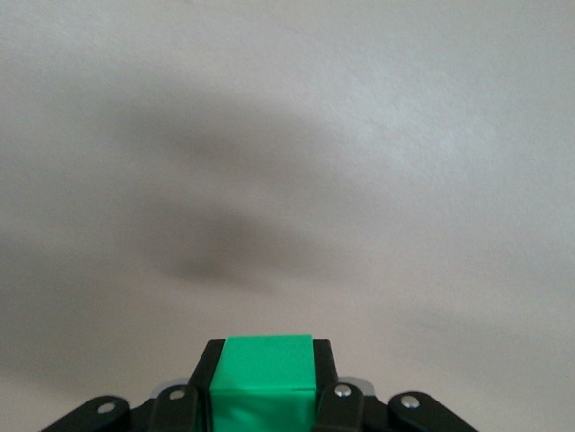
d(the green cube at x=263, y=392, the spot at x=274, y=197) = 167 millimeters.
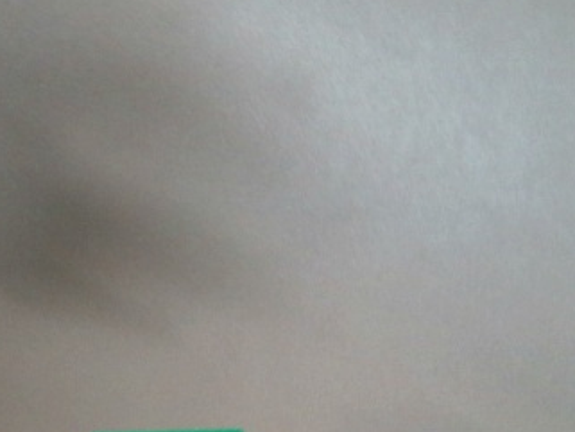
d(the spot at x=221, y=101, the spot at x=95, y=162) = 59 millimeters.
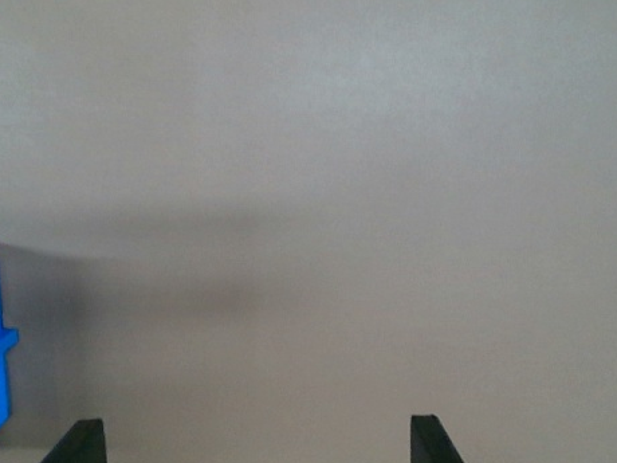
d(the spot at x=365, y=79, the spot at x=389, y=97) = 34 millimeters.
